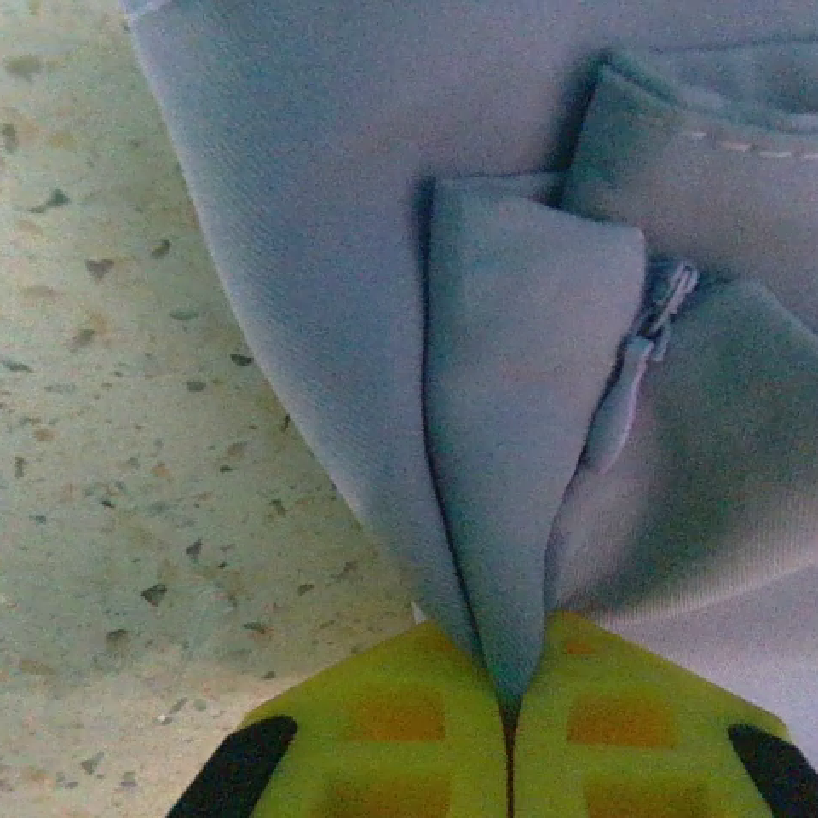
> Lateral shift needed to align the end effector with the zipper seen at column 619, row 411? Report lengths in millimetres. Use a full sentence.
Measured left/right from the fingertips, the zipper seen at column 619, row 411 sits 14 millimetres right.
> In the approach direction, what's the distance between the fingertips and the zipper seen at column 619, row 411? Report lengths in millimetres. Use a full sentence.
The axial distance from the jaws to the zipper seen at column 619, row 411 is 8 millimetres.
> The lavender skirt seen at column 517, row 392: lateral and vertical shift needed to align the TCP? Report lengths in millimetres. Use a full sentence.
The horizontal and vertical correction to target the lavender skirt seen at column 517, row 392 is 1 millimetre right and 39 millimetres up.
